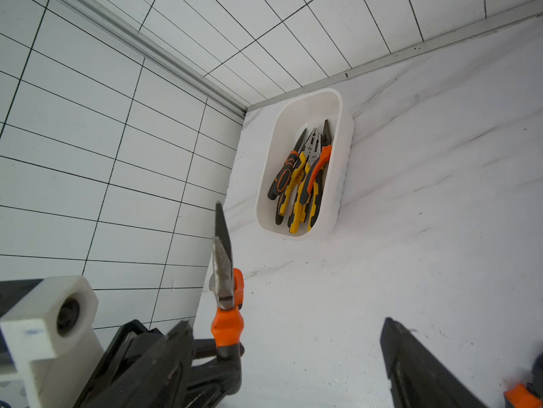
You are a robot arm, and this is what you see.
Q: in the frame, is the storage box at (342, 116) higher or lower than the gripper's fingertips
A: In the frame, the storage box at (342, 116) appears higher than the gripper's fingertips.
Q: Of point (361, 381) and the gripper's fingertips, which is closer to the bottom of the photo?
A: Point (361, 381) is closer to the bottom edge than the gripper's fingertips.
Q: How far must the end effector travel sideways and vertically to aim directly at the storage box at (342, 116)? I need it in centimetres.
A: Just 8.2 cm to the right and 4.3 cm up.
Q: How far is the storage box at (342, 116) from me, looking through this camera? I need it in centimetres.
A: The camera is 35.7 cm from the storage box at (342, 116).
